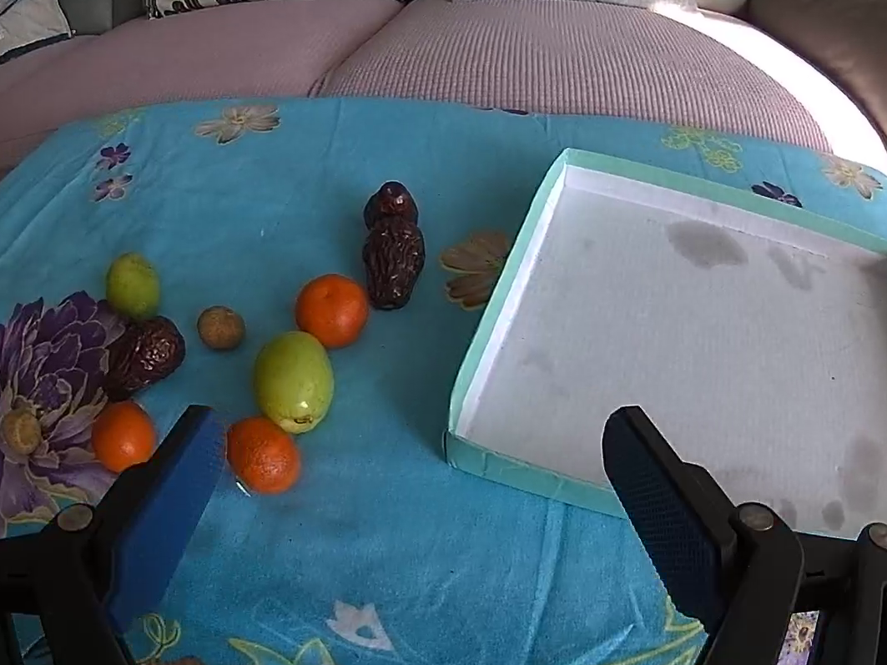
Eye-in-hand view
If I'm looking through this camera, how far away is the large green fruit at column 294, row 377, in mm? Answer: around 223 millimeters
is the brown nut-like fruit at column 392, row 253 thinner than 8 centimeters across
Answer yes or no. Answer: yes
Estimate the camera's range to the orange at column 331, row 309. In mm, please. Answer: around 259 millimeters
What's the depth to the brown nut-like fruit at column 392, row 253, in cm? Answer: around 28.8 centimeters
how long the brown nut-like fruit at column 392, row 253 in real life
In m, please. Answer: around 0.055 meters
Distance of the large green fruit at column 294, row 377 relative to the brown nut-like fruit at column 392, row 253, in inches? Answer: around 3.8 inches
